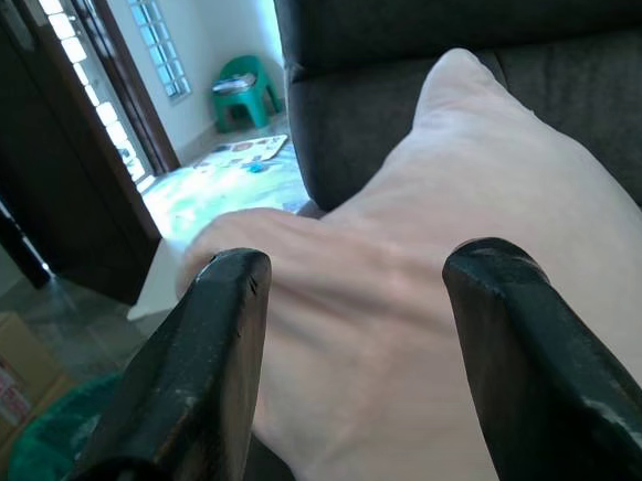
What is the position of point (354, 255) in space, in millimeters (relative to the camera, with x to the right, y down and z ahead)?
(16, 7, 222)

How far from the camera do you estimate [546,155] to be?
1.015ft

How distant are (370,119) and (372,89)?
0.038 meters

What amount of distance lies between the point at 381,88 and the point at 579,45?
0.735 ft

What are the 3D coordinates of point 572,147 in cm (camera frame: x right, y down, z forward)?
(18.8, -7.0, 32.9)

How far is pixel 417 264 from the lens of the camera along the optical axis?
21.7 centimetres

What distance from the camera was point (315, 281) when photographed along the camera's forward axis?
214mm

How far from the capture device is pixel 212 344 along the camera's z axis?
0.208ft

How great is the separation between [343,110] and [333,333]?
417 mm

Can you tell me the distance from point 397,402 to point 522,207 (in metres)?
0.139

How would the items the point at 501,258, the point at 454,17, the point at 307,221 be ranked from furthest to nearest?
1. the point at 454,17
2. the point at 307,221
3. the point at 501,258

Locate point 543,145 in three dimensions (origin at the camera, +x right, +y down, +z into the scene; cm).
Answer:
(16.1, -7.0, 32.0)

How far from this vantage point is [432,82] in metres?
0.414

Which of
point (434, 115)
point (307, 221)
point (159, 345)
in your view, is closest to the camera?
point (159, 345)

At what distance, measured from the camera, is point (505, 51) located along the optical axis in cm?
51.1

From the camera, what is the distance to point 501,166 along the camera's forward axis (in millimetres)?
293

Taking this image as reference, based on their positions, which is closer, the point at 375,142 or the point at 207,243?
the point at 207,243

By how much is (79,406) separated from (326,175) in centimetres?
72.9

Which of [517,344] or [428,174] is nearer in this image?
[517,344]

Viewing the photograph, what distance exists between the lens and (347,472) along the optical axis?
19.4 cm

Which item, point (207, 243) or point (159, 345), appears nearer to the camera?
point (159, 345)

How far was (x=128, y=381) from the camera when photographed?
6.1 centimetres

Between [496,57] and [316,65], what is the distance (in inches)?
8.74
